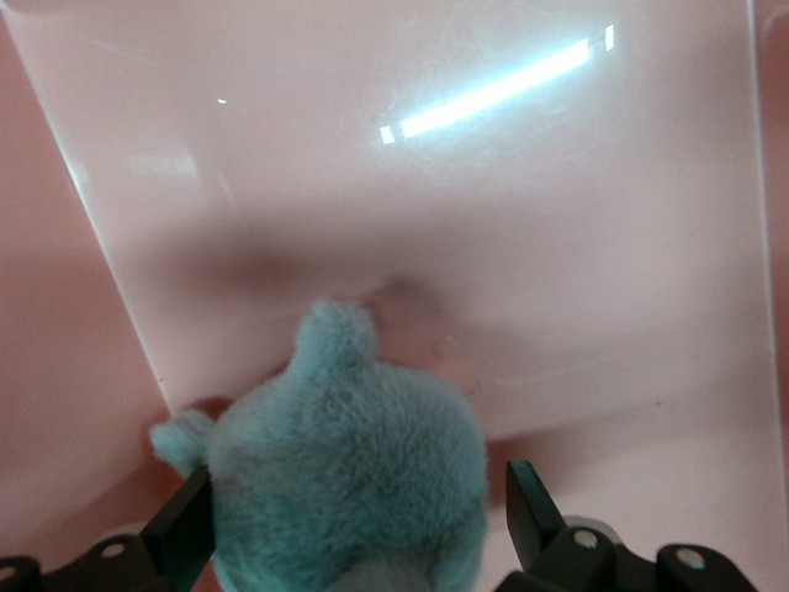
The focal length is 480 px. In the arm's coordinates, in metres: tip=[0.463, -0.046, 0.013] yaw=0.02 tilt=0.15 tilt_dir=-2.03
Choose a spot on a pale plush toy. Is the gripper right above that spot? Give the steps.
Pale plush toy: at (347, 465)
Going straight down, the gripper lands at: (365, 471)
Offset right in the picture: about -0.001 m
Offset up in the picture: about 0.024 m
Picture right, in the arm's axes = (cos(yaw), sin(yaw)) = (cos(0.02), sin(0.02)) = (1.000, 0.020)
Picture up, in the arm's axes = (-sin(yaw), cos(yaw)) = (-0.020, 1.000)
Move = offset right * picture right + offset up * picture up = -0.001 * (1.000, 0.020) + 0.024 * (-0.020, 1.000) = (-0.001, 0.024) m
Target = tip + move = (0.463, -0.046) + (-0.001, 0.024) = (0.462, -0.022) m
Distance to move = sqrt((-0.001)^2 + 0.024^2) = 0.024 m
Lined up (within 0.02 m)? 0.024 >= 0.02, so no
